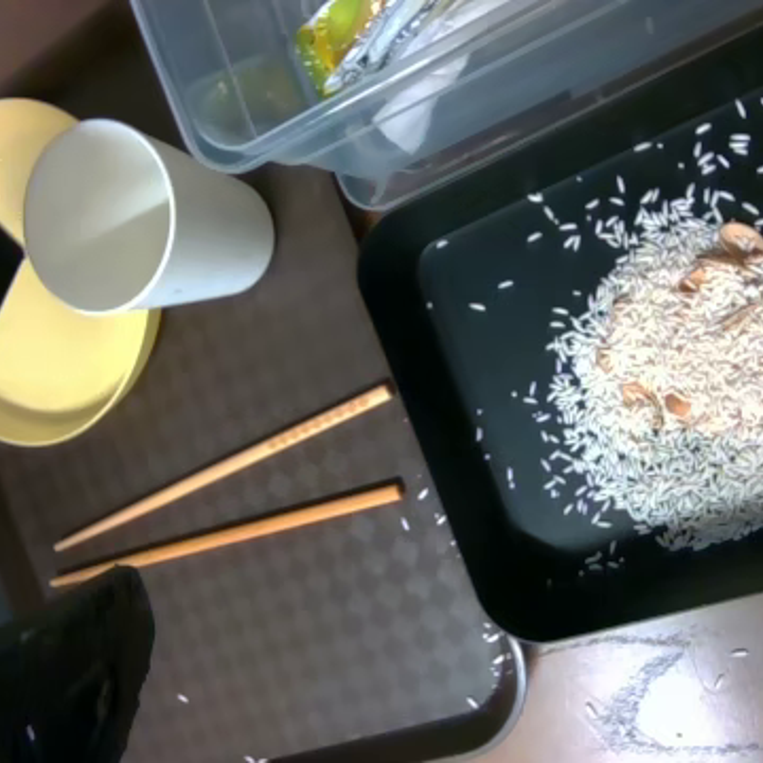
Operator: Suppose the picture is reflected across a vertical line. Would the cup at (151, 229) then sit to the right or left of the thin wooden chopstick at (367, 401)?
Robot: Right.
Operator: Counting sideways only, which of the cup at (151, 229) or the thin wooden chopstick at (367, 401) sits farther from the left side of the frame?
Robot: The thin wooden chopstick.
